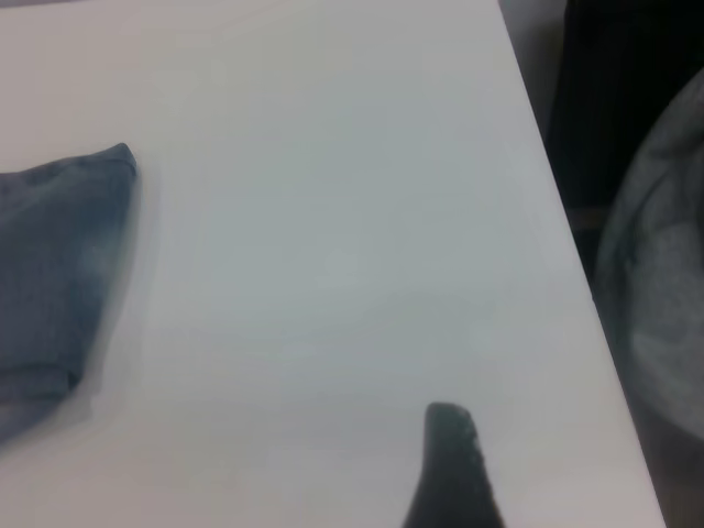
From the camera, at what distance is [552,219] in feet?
1.456

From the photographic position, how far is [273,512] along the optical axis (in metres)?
0.369

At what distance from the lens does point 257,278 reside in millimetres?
443

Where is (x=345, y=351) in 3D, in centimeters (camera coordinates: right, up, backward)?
(0.0, -5.0, -40.9)

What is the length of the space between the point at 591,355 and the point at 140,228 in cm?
31.0

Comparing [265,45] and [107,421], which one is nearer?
[107,421]

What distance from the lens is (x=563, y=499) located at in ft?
1.153

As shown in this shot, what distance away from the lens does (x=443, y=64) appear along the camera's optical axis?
0.533m

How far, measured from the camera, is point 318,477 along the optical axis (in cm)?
37.4

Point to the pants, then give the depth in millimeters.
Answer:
[55,276], 427 millimeters

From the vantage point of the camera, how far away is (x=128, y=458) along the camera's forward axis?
0.397 m

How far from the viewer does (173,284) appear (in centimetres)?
45.0

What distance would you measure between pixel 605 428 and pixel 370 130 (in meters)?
0.265

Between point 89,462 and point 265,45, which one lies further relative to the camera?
point 265,45

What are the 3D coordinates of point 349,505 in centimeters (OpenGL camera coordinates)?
(0.2, -12.8, -36.6)

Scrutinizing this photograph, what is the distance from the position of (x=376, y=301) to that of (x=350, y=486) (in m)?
0.114

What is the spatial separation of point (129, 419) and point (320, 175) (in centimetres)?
20.9
